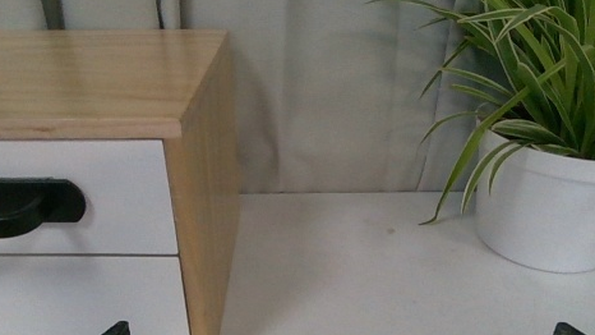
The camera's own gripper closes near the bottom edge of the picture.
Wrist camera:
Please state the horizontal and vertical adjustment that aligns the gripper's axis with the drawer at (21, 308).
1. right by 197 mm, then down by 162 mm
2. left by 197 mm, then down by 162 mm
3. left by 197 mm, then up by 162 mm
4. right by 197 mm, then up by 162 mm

2.

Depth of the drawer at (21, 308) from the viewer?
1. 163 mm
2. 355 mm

2.

